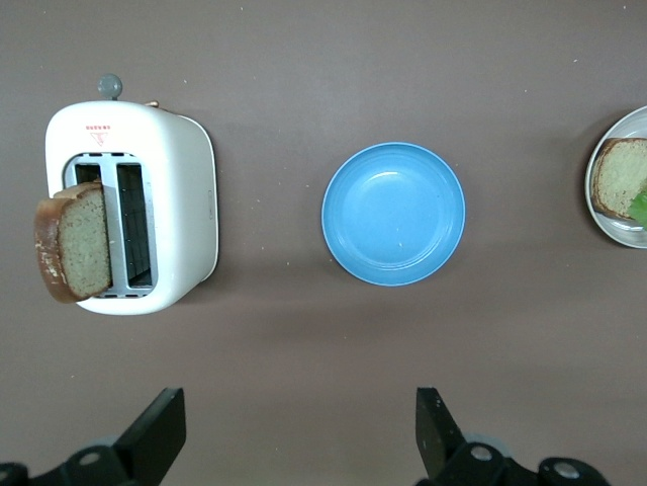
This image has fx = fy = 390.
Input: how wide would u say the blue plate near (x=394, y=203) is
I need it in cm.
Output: 19.7 cm.
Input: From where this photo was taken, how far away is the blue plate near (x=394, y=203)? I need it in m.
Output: 0.551 m.
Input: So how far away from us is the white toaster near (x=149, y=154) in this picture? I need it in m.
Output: 0.386 m.
